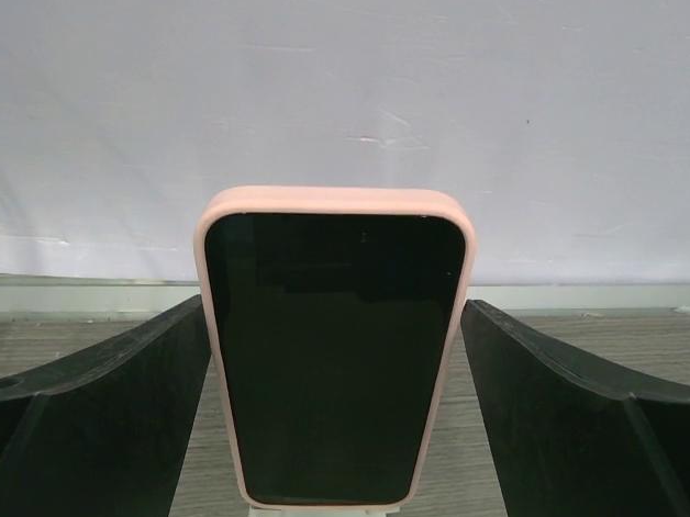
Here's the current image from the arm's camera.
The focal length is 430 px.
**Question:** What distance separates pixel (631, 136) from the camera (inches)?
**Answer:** 9.8 in.

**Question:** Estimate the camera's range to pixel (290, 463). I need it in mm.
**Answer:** 164 mm.

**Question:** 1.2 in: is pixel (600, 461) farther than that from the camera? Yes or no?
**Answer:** Yes.

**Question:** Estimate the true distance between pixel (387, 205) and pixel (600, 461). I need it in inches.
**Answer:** 2.7 in.

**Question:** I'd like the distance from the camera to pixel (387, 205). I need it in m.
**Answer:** 0.107 m.

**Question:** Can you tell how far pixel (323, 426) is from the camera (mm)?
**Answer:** 152 mm.

